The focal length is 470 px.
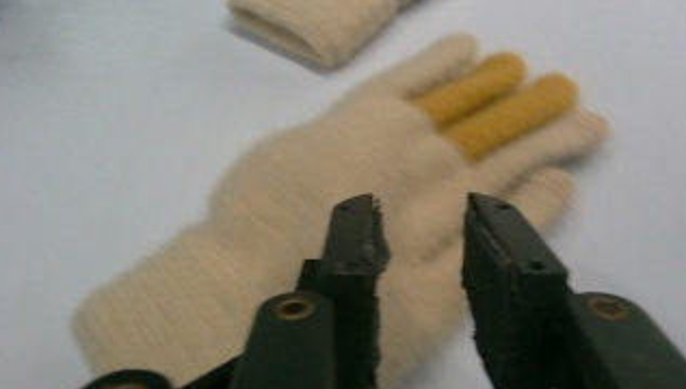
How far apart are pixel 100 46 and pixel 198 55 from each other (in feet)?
0.181

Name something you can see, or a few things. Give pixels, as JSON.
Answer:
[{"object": "glove", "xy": [355, 165]}]

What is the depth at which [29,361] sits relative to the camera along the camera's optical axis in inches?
6.44

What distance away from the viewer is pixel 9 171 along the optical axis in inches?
8.38

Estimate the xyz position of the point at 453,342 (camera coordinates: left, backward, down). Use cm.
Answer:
(-3.4, -14.3, 4.6)

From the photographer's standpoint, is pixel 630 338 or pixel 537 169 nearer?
pixel 630 338

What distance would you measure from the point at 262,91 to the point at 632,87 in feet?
0.547

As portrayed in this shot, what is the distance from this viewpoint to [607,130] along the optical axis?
0.181 metres

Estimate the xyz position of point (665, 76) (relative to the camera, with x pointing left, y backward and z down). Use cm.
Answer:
(-14.4, -20.0, -5.3)

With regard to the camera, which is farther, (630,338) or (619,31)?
(619,31)

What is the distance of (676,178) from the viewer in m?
0.170

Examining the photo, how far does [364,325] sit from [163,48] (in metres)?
0.220

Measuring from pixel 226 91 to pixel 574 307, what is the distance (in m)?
0.192

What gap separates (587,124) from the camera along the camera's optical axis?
17.8 cm

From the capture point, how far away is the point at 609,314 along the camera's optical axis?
0.067 metres

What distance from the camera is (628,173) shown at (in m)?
0.174

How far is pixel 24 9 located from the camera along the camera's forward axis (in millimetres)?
282

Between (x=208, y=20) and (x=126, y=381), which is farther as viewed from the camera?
(x=208, y=20)
